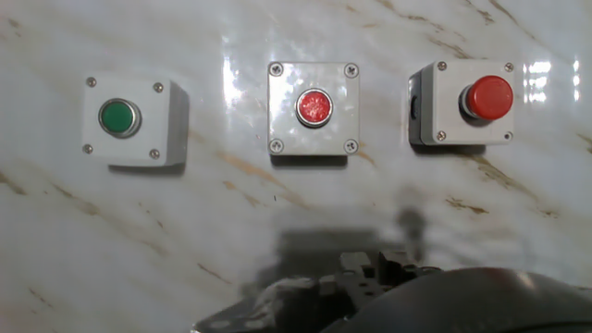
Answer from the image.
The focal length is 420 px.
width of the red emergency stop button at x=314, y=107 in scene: 3 centimetres.
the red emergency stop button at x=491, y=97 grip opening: 4 centimetres.
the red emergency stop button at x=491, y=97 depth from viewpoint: 33 centimetres.
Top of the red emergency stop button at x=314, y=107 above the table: 9 centimetres.
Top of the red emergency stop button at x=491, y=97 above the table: 10 centimetres.
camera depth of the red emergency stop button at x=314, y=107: 32 centimetres.
